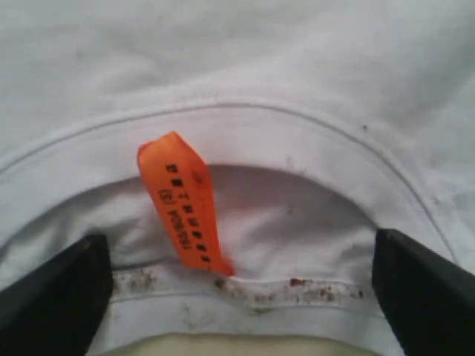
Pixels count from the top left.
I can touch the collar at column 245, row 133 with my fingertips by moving 1 millimeter right, 41 millimeters up and 6 millimeters forward.
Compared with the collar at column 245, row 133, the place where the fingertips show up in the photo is lower.
